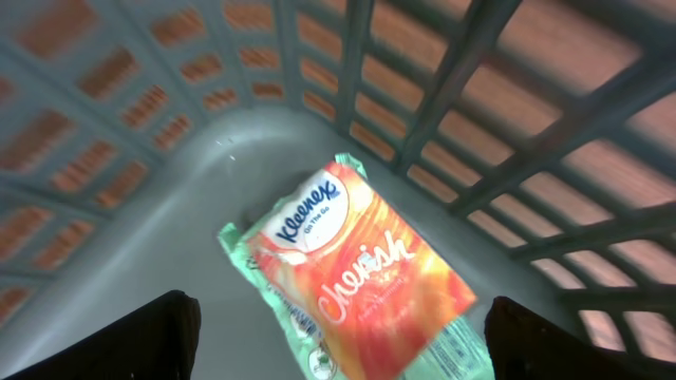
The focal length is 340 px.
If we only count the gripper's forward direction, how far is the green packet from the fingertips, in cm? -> 2.1 centimetres
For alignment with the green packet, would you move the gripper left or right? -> right
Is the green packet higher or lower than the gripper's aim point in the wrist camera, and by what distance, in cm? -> down: 4.6 centimetres
